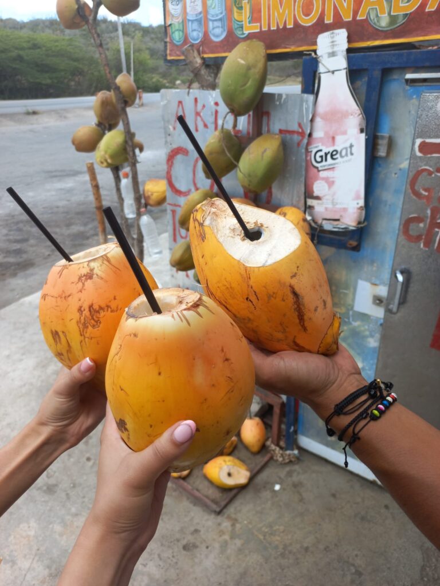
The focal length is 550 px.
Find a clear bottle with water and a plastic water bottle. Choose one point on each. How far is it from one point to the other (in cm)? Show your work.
Clear bottle with water: at (150, 237), depth: about 219.0 cm
Plastic water bottle: at (128, 196), depth: about 217.0 cm
Difference across the image: about 18.2 cm
Depth difference = 219.0 - 217.0 = 2.0 cm
Straight-line distance = sqrt(difference across the image^2 + depth difference^2) = sqrt(18.2^2 + 2.0^2) = 18.3 cm
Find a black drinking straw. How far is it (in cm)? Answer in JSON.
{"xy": [217, 179], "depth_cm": 59.6}
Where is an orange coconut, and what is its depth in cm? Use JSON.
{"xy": [179, 374], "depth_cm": 52.2}
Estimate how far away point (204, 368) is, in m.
0.53
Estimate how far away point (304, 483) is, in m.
1.20
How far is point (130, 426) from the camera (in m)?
0.54
